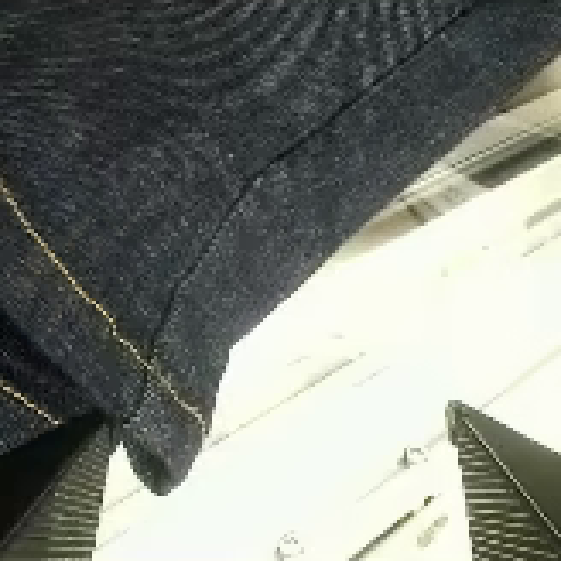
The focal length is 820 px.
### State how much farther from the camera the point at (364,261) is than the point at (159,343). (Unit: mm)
55 mm

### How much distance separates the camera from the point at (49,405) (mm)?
213 mm

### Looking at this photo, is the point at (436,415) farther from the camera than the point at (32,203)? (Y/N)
Y

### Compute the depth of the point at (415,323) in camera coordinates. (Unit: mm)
322 mm

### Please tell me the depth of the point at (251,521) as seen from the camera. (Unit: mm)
308 mm

